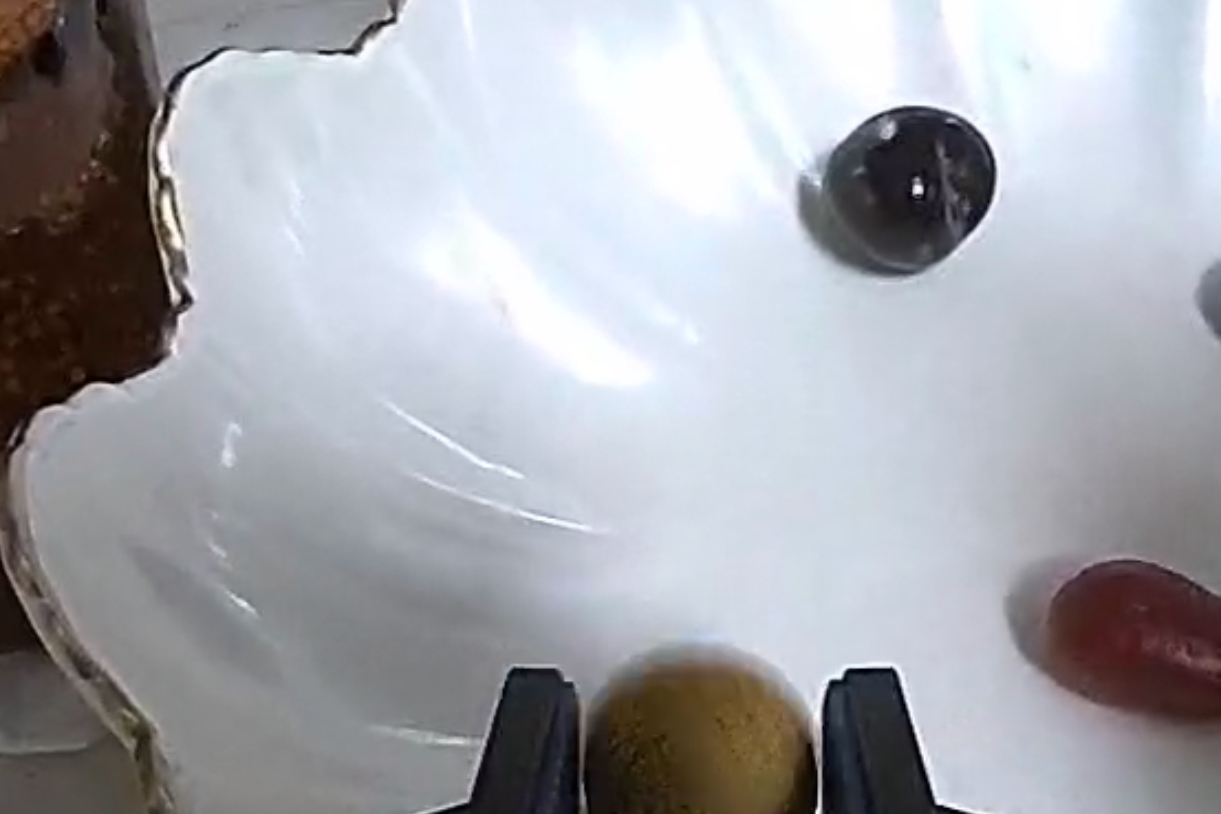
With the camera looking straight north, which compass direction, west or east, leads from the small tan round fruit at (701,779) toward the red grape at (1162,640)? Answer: east
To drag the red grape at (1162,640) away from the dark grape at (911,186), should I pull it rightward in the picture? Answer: yes
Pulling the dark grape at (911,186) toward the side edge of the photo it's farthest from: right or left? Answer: left
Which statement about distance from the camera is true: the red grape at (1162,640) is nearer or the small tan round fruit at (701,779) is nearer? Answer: the small tan round fruit is nearer
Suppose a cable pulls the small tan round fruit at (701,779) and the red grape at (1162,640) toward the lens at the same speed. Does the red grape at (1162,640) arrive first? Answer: no
